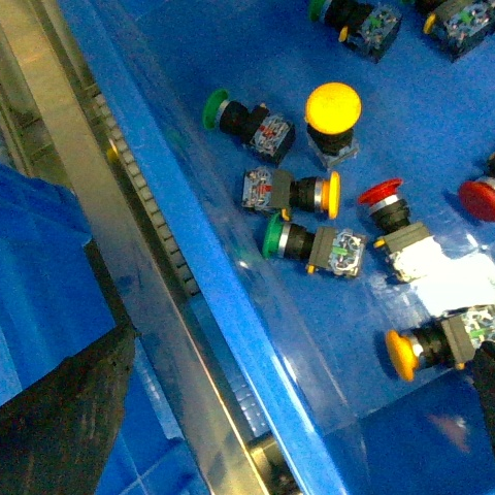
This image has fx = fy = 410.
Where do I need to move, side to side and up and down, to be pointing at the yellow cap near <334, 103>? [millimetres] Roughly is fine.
39 millimeters right, 17 millimeters up.
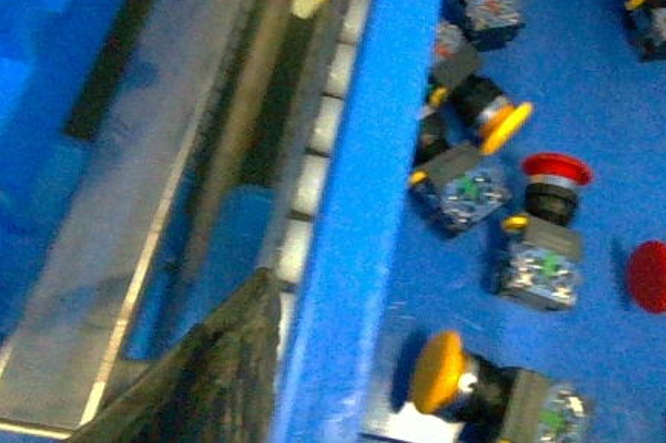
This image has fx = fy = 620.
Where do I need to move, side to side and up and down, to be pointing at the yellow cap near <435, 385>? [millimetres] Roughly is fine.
1 millimeter left, 146 millimeters down.
